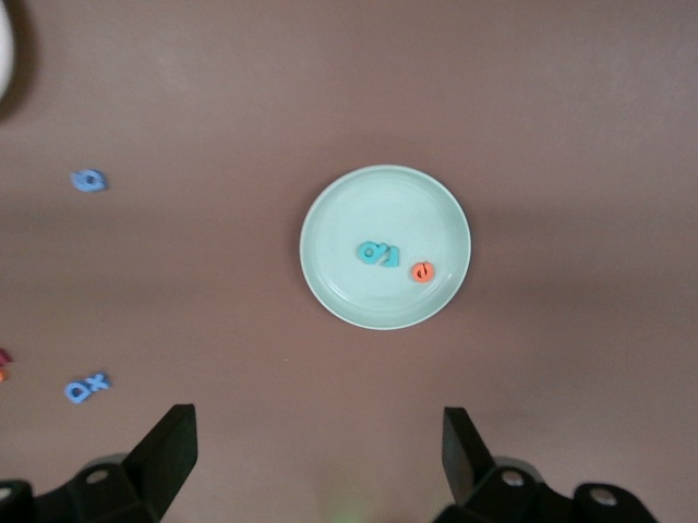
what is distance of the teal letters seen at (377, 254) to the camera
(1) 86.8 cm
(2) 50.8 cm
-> (2)
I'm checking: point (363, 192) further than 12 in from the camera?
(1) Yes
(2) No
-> (1)
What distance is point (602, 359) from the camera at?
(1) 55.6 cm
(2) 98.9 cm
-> (1)
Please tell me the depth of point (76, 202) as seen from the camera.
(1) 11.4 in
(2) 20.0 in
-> (2)
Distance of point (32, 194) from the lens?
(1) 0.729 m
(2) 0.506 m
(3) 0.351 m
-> (2)
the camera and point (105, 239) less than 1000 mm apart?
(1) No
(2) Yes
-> (2)
